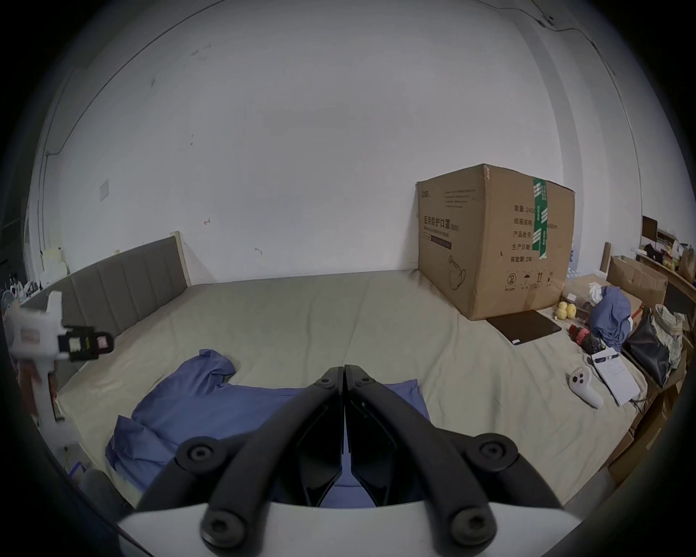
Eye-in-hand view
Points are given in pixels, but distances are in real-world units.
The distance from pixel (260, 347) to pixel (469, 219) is 75.9 centimeters.
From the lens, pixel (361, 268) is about 118.1 centimeters away.
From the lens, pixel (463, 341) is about 50.7 centimeters away.
